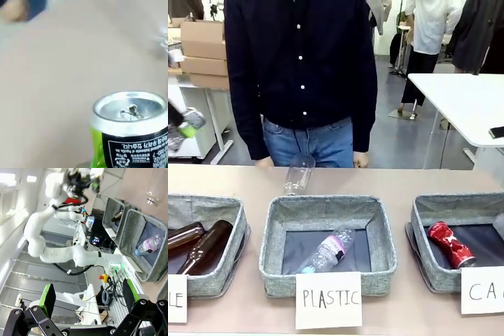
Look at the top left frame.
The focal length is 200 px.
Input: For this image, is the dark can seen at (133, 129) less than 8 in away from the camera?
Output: yes
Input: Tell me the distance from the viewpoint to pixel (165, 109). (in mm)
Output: about 102 mm
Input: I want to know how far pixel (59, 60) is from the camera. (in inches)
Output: about 16.3 in
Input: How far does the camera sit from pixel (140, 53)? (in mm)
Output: about 429 mm
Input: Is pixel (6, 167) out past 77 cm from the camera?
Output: no
